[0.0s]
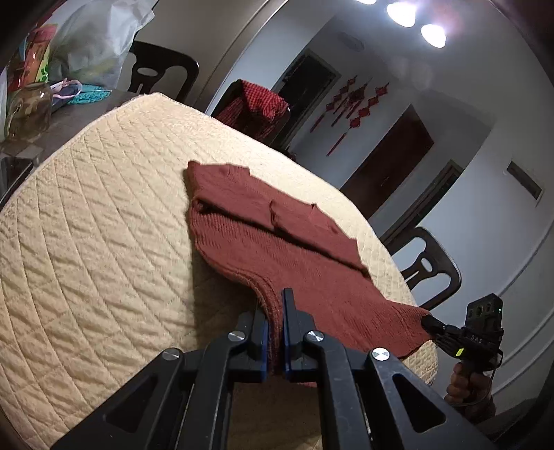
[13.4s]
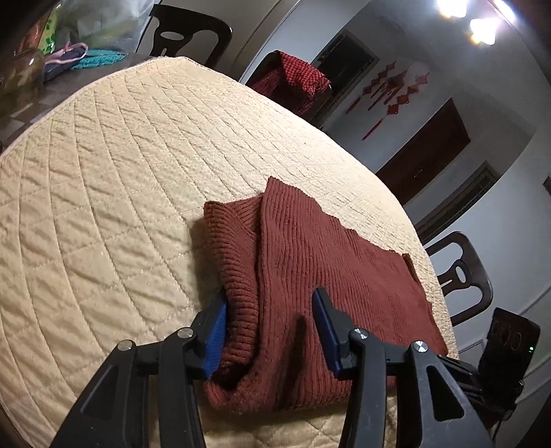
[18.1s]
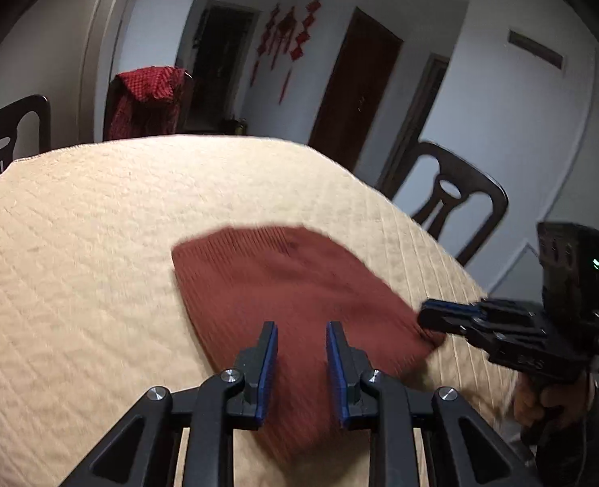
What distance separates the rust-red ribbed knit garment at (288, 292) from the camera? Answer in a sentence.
Its depth is about 190 mm.
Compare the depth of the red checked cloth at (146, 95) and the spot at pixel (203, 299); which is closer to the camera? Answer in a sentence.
The nearer one is the spot at pixel (203, 299).
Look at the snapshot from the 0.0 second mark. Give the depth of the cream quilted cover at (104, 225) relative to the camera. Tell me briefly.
Approximately 155 mm.
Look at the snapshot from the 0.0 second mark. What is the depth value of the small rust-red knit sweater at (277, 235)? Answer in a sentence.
It's 299 mm away.
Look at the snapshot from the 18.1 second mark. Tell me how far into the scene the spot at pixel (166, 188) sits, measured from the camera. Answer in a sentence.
It's about 331 mm away.
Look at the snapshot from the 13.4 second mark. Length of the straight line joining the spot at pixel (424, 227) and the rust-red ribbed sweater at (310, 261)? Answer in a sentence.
The distance is about 3135 mm.
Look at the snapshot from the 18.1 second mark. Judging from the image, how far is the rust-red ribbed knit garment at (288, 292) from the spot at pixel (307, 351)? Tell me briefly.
Around 61 mm, point to point.
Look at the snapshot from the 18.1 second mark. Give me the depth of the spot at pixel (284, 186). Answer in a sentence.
The depth is 435 mm.
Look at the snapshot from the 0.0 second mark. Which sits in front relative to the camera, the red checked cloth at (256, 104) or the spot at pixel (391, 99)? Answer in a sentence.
It looks like the red checked cloth at (256, 104) is nearer.
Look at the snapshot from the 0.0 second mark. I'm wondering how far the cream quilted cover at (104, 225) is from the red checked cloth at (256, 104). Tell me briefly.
1048 mm or so.
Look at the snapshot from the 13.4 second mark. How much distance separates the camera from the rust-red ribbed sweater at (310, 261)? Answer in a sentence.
It's 159 mm away.
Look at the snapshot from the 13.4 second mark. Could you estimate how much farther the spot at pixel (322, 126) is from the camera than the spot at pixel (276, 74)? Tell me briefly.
Just about 2392 mm.
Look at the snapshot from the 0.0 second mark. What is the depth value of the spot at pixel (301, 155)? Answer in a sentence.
The camera is 3257 mm from the spot at pixel (301, 155).
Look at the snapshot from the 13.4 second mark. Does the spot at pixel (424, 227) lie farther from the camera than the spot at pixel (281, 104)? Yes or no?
Yes.
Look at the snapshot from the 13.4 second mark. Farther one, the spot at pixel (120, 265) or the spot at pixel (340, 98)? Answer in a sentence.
The spot at pixel (340, 98) sits farther back.
